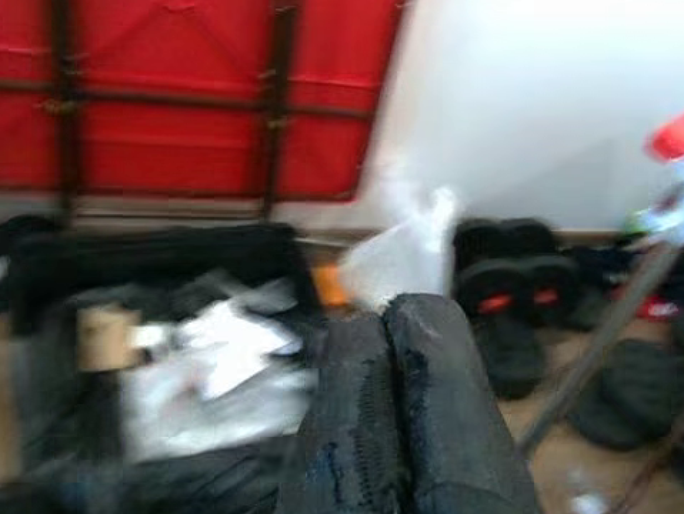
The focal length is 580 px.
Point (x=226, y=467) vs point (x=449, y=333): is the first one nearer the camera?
No
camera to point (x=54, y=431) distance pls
78.5 cm
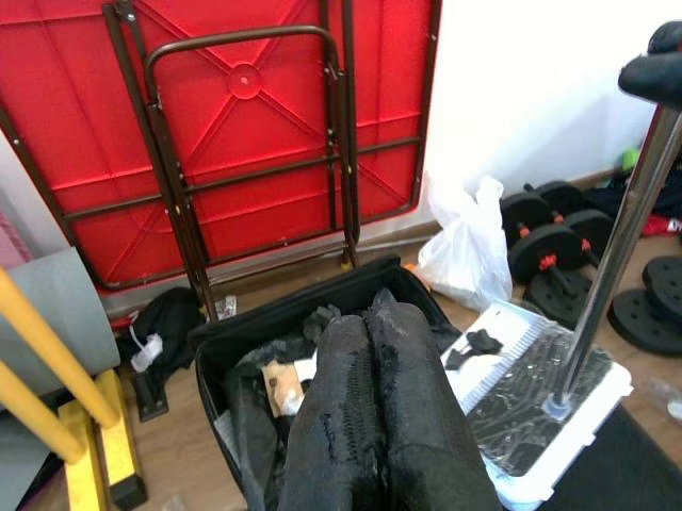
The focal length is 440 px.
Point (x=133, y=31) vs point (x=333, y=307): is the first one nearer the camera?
Yes
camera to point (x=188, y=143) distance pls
87.7 cm
